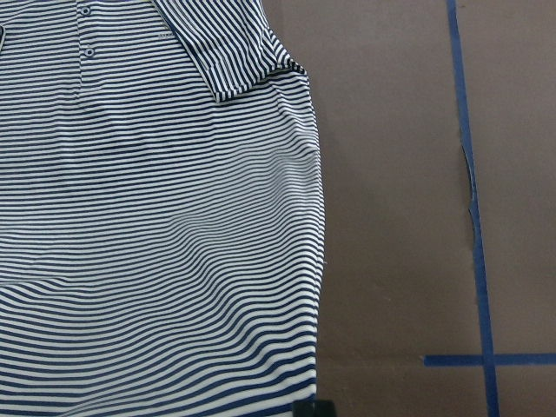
Need depth of the point at (26, 30) from the camera. In mm, please.
=> 459mm.
Report the point-to-point distance between the point at (26, 30) and the point at (65, 388). In mm, please.
=> 396mm.
How far is the point at (70, 247) from me, looking through this camera (mm)?
=> 396mm.
